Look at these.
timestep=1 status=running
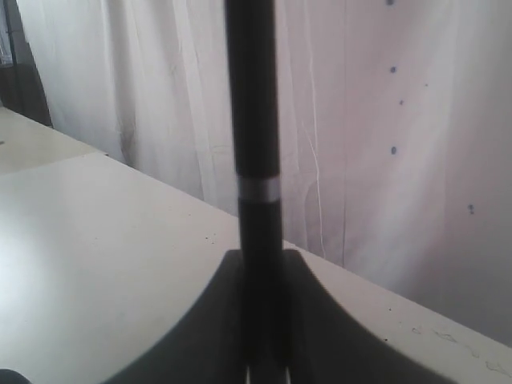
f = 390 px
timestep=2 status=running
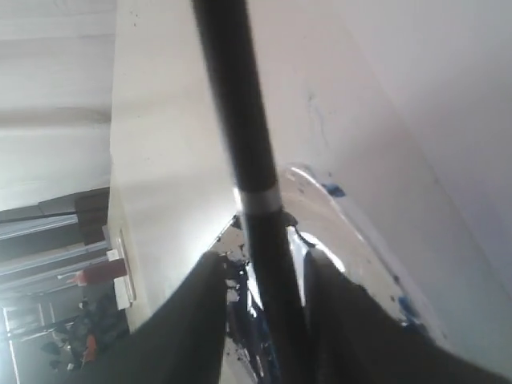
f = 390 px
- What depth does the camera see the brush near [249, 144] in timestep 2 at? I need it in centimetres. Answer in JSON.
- {"result_cm": 8.1}
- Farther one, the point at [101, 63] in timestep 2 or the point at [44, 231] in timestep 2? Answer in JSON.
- {"result": "point at [44, 231] in timestep 2"}
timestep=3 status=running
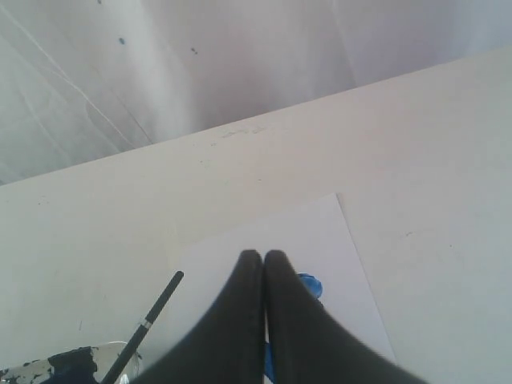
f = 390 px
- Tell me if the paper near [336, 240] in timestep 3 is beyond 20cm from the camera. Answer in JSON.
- {"result": true}
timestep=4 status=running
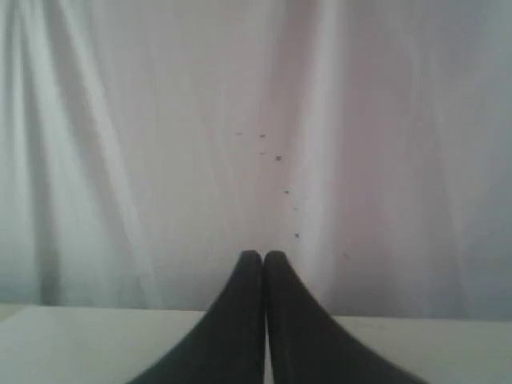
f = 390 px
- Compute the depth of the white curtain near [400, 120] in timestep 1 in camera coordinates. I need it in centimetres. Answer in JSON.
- {"result_cm": 50.7}
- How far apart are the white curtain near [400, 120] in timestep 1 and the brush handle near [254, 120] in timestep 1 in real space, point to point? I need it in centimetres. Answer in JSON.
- {"result_cm": 47.3}
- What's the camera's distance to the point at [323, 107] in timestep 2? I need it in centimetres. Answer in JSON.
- {"result_cm": 16.3}
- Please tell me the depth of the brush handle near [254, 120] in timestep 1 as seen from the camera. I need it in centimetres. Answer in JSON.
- {"result_cm": 7.9}
